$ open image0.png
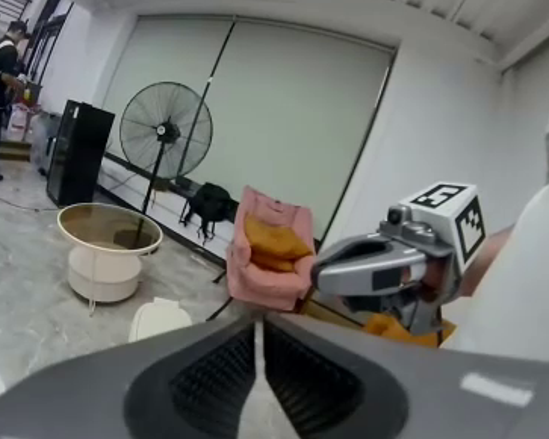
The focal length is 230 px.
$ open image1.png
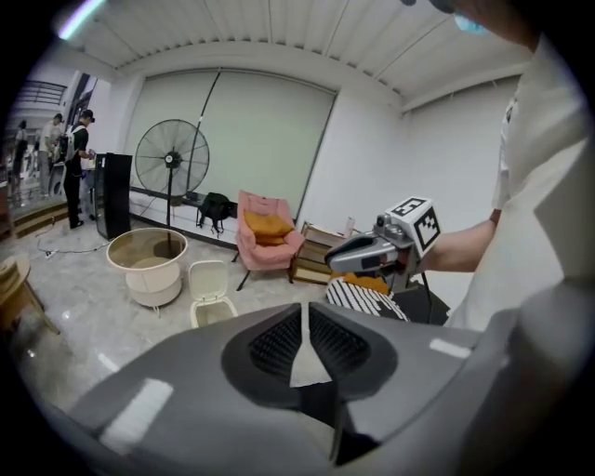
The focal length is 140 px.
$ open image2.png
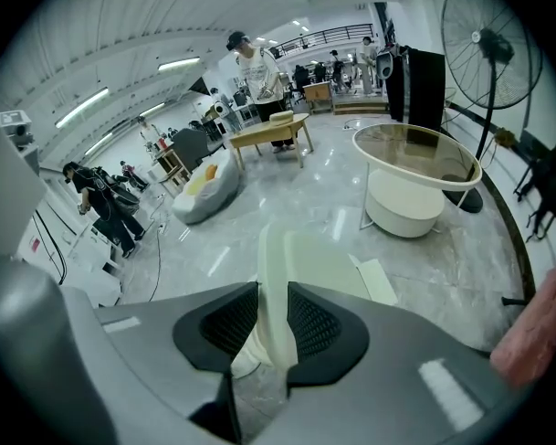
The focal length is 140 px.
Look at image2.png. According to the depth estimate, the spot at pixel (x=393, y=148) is 0.6 meters from the camera.
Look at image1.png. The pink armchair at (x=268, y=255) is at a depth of 1.3 meters.
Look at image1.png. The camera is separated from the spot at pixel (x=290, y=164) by 1.8 meters.
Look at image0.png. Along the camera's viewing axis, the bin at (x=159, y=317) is 0.8 meters out.
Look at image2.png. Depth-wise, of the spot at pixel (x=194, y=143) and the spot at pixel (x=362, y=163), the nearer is the spot at pixel (x=362, y=163).
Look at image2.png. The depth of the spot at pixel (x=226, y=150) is 1.3 meters.
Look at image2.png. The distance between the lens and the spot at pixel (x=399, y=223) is 0.5 meters.
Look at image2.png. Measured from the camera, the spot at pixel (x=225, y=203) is 1.4 meters away.
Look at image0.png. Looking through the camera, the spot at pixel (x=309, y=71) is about 2.0 meters away.
